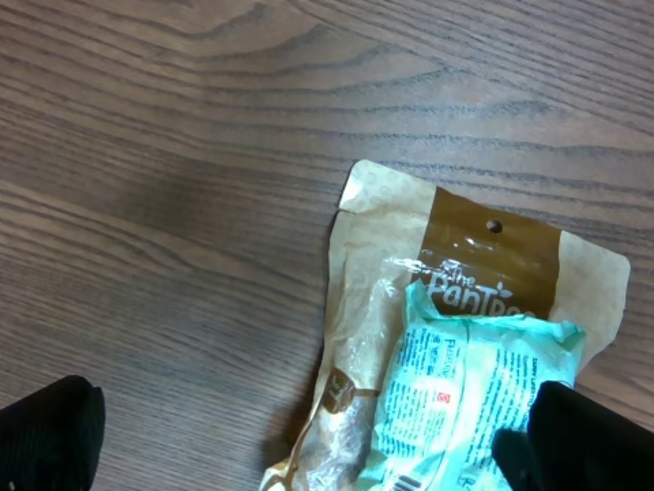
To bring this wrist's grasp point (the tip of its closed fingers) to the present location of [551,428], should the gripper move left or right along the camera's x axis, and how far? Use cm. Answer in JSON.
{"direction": "right", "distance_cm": 5.0}

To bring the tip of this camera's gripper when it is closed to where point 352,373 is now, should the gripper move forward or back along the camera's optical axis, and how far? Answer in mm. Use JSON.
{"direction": "forward", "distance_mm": 122}

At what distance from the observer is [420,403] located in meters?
0.200

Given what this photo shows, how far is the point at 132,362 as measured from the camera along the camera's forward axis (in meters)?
0.242

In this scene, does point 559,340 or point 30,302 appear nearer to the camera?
point 559,340

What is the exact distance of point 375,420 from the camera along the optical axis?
0.701 feet

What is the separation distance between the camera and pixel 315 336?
24.3 centimetres

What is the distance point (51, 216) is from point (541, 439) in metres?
0.238

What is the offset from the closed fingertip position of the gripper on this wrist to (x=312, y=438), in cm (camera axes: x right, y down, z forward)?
(-0.2, 6.3, 12.7)

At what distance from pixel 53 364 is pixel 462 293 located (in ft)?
0.738

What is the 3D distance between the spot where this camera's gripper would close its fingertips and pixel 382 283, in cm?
12.0

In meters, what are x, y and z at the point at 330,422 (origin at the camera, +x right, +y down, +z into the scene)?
(0.002, 0.088, 0.221)

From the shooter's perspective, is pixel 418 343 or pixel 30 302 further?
pixel 30 302

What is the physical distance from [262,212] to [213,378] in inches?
3.87

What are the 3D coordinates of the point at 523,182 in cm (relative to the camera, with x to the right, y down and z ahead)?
(10.1, -3.2, 23.0)

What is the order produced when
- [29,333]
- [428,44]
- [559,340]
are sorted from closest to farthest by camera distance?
[559,340] < [428,44] < [29,333]

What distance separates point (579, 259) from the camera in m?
0.237

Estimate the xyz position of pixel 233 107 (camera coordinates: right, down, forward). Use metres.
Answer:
(-0.047, -0.069, 0.219)

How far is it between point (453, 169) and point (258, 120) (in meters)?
0.102

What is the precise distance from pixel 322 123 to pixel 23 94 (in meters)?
0.150

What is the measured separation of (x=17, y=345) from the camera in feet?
0.783

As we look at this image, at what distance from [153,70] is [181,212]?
0.233 feet

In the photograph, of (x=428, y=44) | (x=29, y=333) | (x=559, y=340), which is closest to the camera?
(x=559, y=340)

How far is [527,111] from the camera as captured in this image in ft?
0.734

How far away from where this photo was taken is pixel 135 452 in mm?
253

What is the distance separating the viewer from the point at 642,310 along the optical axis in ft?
0.804

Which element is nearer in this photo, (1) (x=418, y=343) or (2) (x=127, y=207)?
(1) (x=418, y=343)
